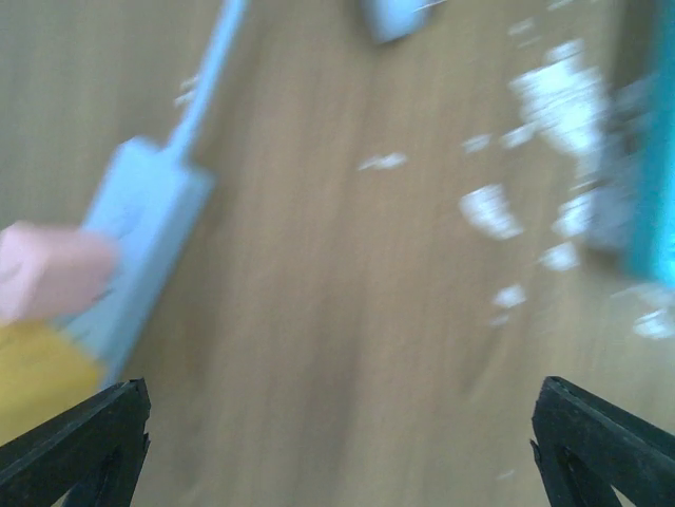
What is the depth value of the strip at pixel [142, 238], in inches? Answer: about 8 inches
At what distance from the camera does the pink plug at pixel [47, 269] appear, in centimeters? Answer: about 18 centimeters
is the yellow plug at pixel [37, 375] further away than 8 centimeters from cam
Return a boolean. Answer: true
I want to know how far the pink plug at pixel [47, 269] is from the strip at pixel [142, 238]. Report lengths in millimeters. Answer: about 43 millimeters
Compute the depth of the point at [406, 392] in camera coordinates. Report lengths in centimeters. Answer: about 20 centimeters
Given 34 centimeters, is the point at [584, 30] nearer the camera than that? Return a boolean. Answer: true
